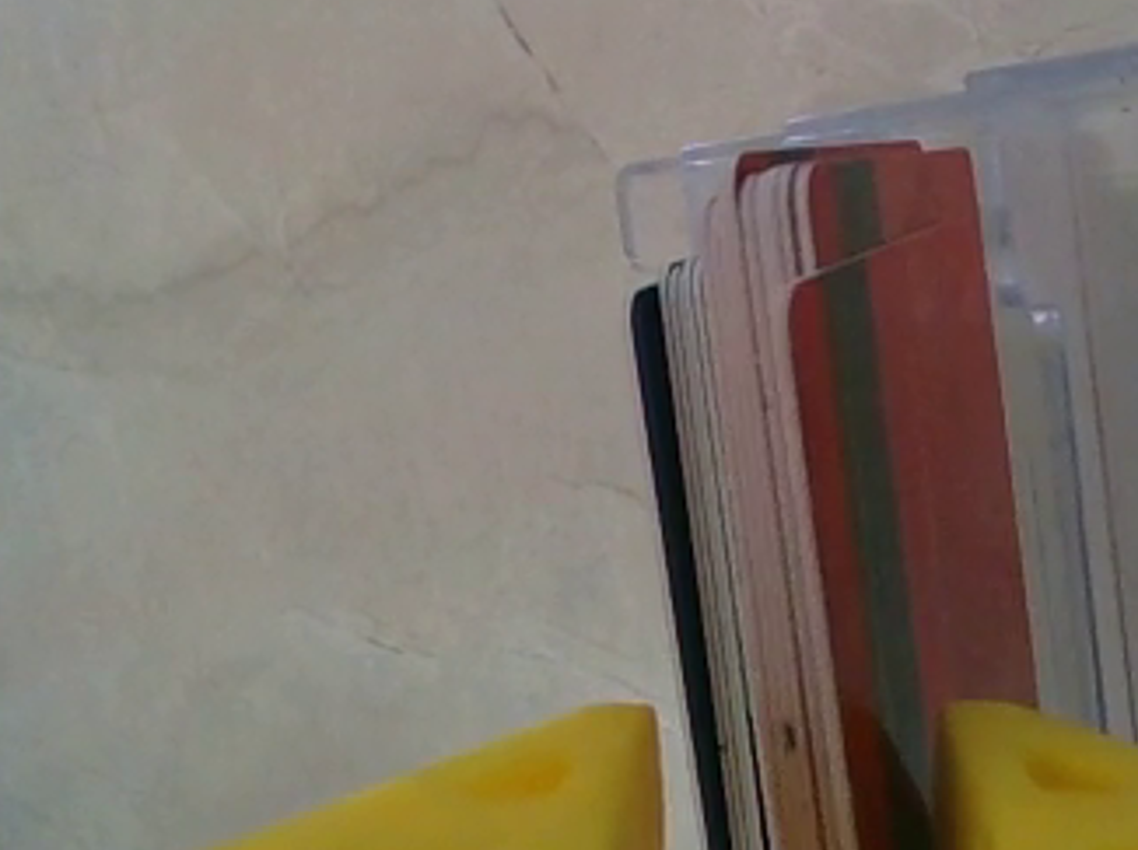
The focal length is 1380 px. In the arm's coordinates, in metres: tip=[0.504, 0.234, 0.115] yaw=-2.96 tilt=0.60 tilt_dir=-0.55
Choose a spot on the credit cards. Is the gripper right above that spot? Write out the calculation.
Credit cards: at (877, 533)
Where the gripper would land: (793, 774)
Offset right in the picture ≈ 0.006 m
Offset up in the picture ≈ 0.017 m
Picture right, in the arm's axes = (cos(yaw), sin(yaw)) = (cos(-2.96), sin(-2.96)) = (-0.984, -0.181)
Picture up, in the arm's axes = (-sin(yaw), cos(yaw)) = (0.181, -0.984)
Move = offset right × picture right + offset up × picture up = 0.006 × (-0.984, -0.181) + 0.017 × (0.181, -0.984) = (-0.003, -0.018) m
Goal = tip + move = (0.504, 0.234) + (-0.003, -0.018) = (0.501, 0.216) m
Length of the move = √((-0.003)² + (-0.018)²) = 0.018 m
Lined up (within 0.02 m)? 0.018 < 0.02, so yes
